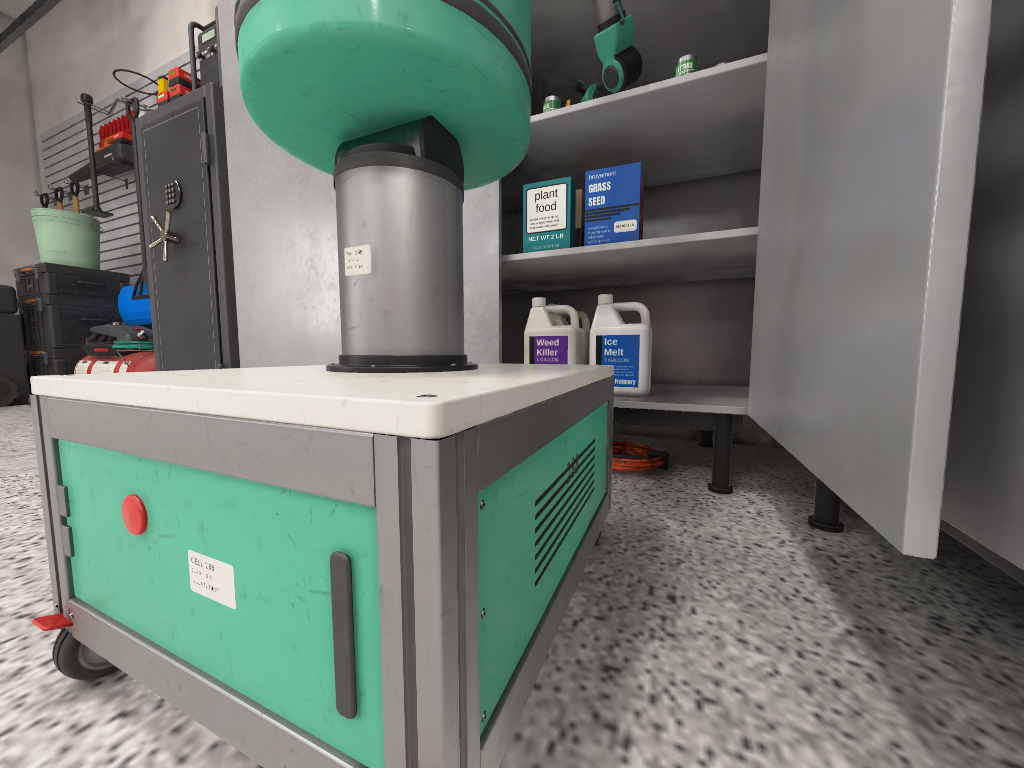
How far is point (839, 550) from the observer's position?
0.649 meters

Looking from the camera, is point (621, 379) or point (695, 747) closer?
point (695, 747)

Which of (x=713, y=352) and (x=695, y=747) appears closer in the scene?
(x=695, y=747)

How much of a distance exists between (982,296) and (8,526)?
1463 millimetres

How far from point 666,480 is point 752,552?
1.181 feet

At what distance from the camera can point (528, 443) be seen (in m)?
0.286

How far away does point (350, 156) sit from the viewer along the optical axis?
42.3 cm

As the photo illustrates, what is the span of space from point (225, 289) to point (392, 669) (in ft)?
6.230

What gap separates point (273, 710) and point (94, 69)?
4.996 meters

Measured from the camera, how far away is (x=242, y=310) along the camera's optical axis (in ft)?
4.957

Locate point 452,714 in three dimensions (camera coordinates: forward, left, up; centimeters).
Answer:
(19.7, 3.1, -17.4)

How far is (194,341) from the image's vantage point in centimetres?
170.4

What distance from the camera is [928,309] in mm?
246

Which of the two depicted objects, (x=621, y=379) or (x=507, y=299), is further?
(x=507, y=299)

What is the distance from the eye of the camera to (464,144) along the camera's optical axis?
49.9 centimetres

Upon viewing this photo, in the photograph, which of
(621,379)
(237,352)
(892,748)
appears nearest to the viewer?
(892,748)

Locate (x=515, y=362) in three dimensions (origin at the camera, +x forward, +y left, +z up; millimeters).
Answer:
(1696, -16, 97)

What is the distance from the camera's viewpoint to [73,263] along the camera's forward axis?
97.32 inches

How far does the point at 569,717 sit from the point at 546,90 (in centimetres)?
177.1

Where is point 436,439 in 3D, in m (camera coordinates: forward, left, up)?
(0.196, 0.039, -0.029)

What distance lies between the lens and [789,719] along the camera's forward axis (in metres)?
0.351

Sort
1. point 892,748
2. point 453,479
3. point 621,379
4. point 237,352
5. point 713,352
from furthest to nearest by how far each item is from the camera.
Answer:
point 237,352, point 713,352, point 621,379, point 892,748, point 453,479

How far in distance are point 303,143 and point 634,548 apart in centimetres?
79.6
